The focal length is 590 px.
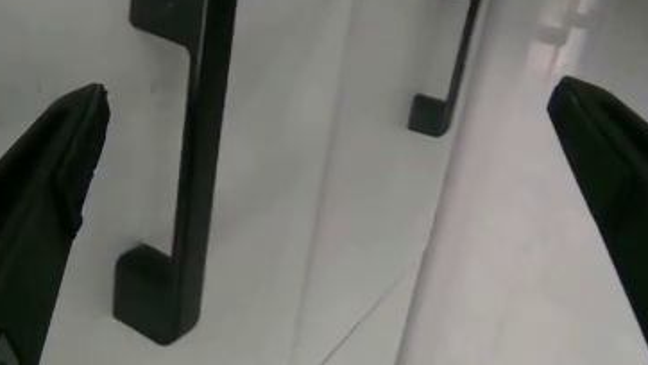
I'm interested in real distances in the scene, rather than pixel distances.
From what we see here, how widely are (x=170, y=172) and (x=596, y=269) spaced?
45.5 centimetres

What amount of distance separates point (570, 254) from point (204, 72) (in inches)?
18.17

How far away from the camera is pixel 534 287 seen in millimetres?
540

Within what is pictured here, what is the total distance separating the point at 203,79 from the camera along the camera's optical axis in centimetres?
13.0

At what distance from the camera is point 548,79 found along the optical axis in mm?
481

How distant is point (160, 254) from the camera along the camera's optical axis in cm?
15.9

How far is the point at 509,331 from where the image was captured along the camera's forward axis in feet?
1.845

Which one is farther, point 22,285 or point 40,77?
point 40,77

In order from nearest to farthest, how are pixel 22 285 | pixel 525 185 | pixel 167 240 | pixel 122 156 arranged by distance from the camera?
pixel 22 285 < pixel 122 156 < pixel 167 240 < pixel 525 185

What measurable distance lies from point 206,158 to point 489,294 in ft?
1.535

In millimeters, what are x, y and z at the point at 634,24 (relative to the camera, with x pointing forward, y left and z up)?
(443, -232, 119)

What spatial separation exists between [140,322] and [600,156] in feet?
0.386

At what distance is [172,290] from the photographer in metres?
0.151

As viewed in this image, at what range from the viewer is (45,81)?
107 millimetres

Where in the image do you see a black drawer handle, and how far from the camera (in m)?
(199, 147), 0.139 m

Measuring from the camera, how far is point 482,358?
58.3 centimetres

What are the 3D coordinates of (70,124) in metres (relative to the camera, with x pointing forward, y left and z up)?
(0.102, 0.045, 0.010)

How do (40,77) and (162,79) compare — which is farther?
(162,79)
